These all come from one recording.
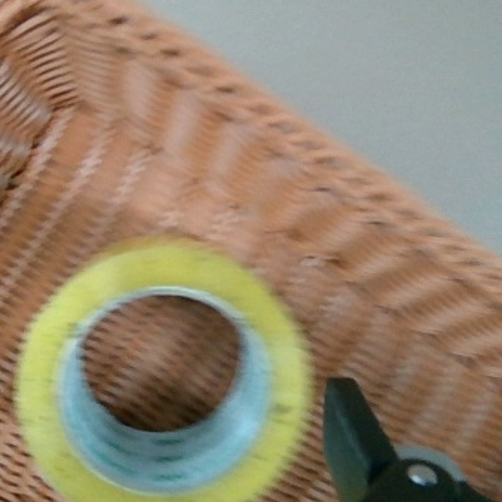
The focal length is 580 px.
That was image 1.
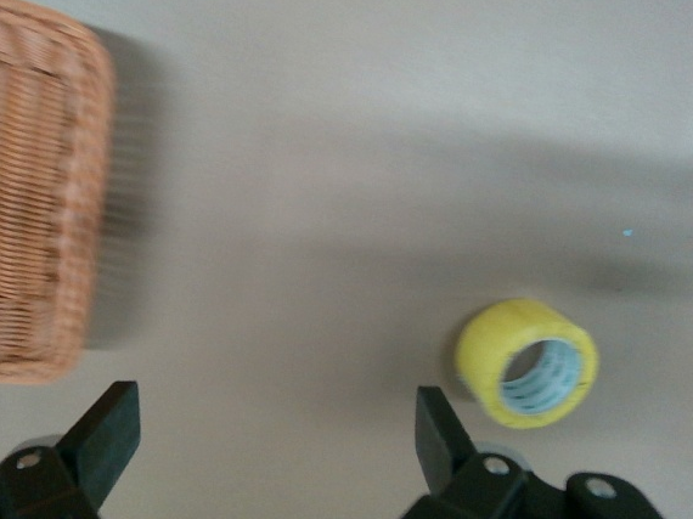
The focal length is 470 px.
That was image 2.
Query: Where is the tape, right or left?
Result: right
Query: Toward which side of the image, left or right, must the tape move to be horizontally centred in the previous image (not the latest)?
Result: right
